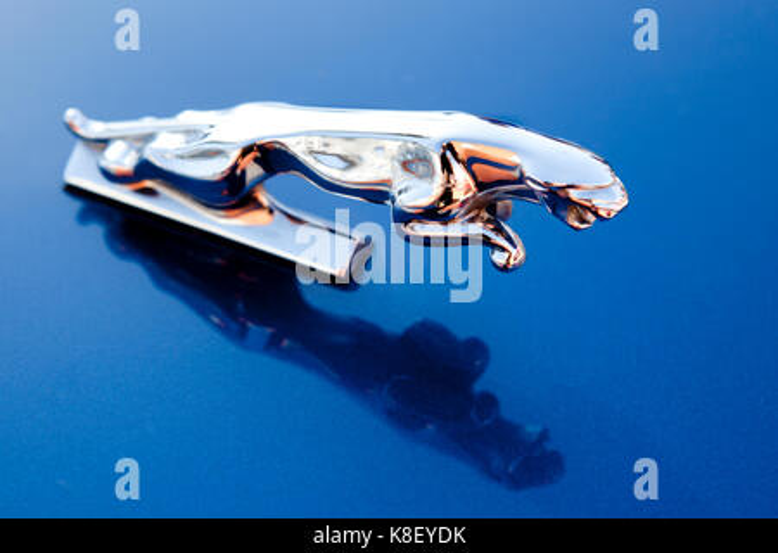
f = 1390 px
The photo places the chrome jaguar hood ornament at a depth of 42 cm.
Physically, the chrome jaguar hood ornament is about 16 cm in length.
